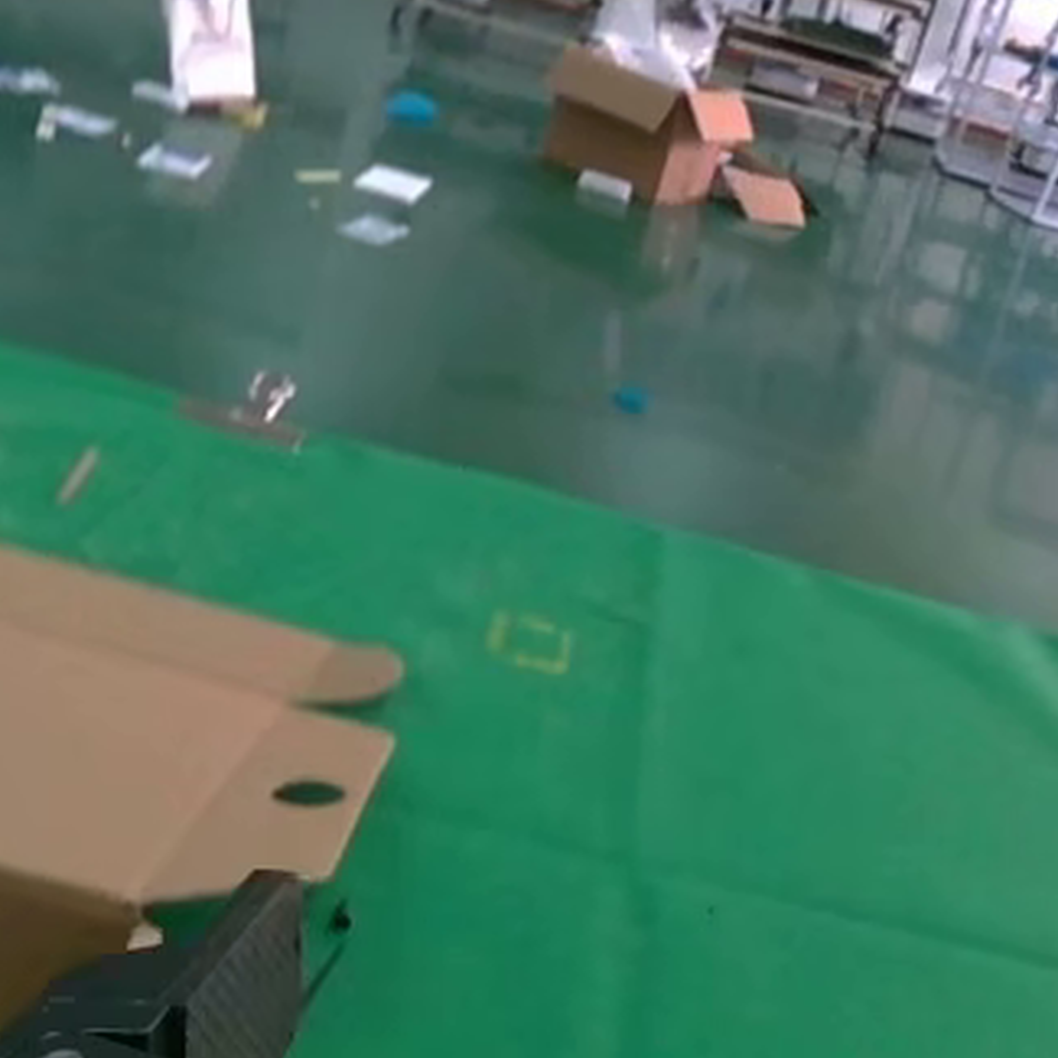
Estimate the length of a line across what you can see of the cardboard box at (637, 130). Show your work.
True size ≈ 62.8 cm
Opposite edges: (555, 105), (720, 156)
Apparent size = sqrt((720 - 555)^2 + (156 - 105)^2) = 173 px
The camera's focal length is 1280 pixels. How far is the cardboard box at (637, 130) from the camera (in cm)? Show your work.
Distance = focal length * true size / apparent size = 1280 * 62.8 / 173 = 464.6 cm
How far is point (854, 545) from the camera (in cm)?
292.3
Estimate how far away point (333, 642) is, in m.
0.564
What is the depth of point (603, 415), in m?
3.152
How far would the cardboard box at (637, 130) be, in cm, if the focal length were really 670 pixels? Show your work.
Distance = focal length * true size / apparent size = 670 * 62.8 / 173 = 243.2 cm
